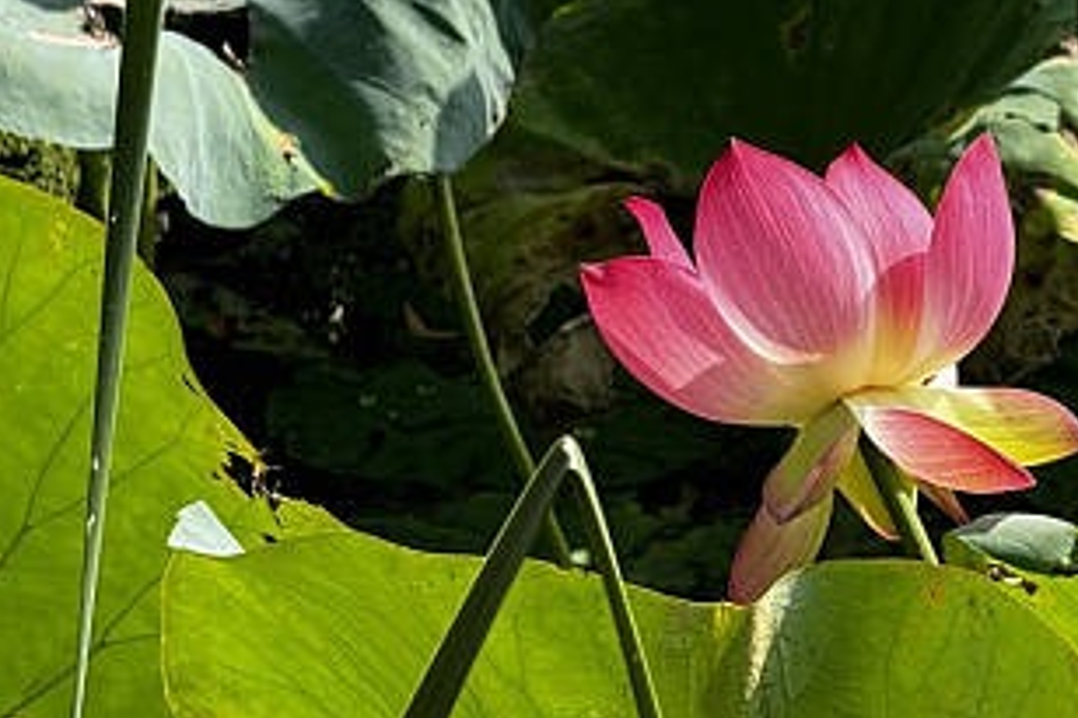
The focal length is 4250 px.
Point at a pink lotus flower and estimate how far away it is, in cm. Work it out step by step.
Position in the image: (834, 337)
Endpoints: (628, 201), (1062, 457)
Apparent size = sqrt((1062 - 628)**2 + (457 - 201)**2) = 504 px
Actual size ~ 17.2 cm
Distance = focal length * actual size / apparent size = 4250 * 17.2 / 504 = 145.0 cm
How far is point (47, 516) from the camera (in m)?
1.681
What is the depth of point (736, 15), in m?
3.223
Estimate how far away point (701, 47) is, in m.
3.217
